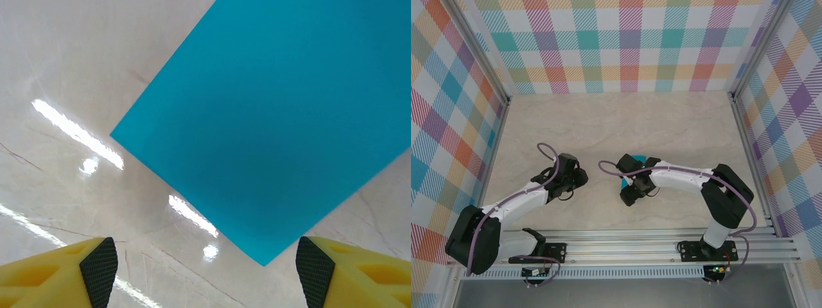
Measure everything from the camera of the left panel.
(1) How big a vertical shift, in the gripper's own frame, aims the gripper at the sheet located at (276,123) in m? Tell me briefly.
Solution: Approximately 0.04 meters up.
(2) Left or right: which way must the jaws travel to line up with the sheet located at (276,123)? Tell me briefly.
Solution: right
